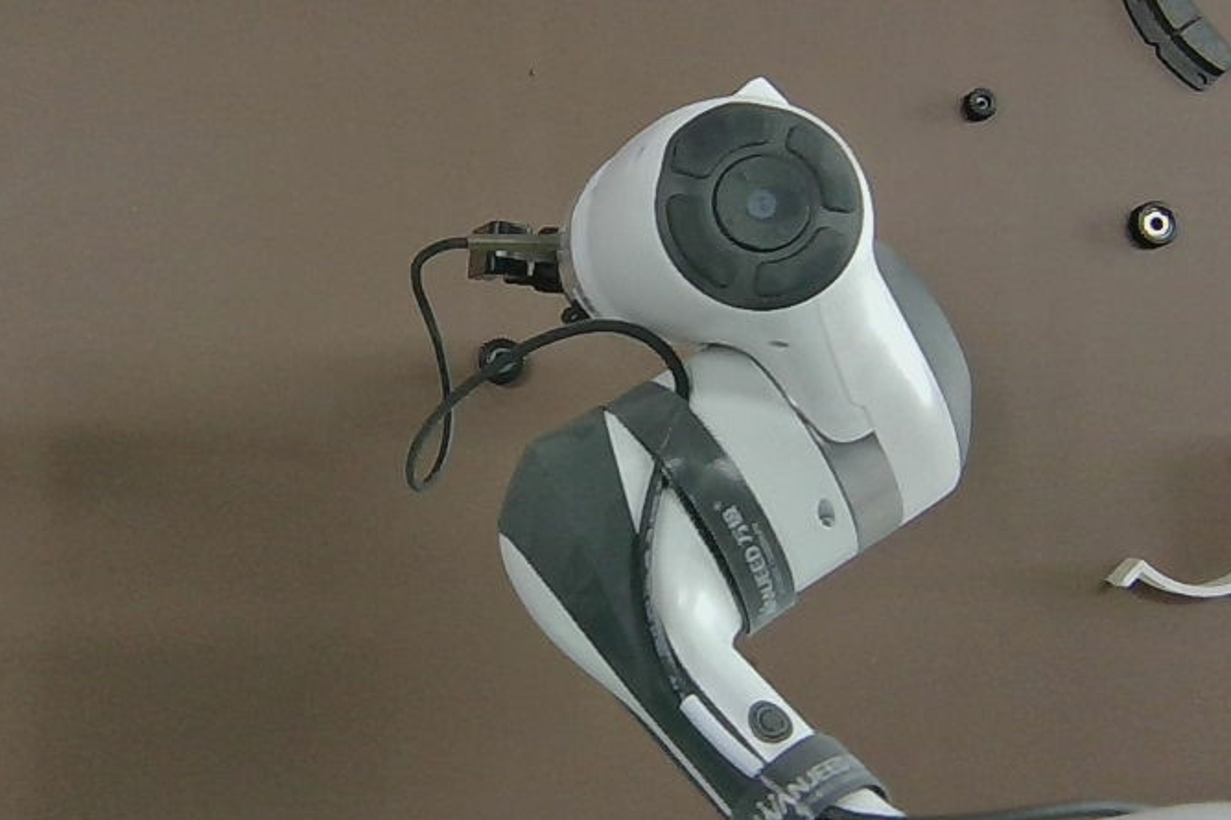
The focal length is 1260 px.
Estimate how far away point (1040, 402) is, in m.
0.879
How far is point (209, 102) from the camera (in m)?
0.897
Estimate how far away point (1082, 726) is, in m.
0.848
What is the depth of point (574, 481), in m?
0.450
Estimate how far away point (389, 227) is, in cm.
88.7
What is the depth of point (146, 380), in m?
0.871
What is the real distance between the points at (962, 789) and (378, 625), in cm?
40.6
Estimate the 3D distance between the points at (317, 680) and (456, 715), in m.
0.096
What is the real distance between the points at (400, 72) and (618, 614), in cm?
55.8
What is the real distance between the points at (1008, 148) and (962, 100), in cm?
4.7
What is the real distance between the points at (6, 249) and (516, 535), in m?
0.565
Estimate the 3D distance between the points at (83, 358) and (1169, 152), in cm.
77.6
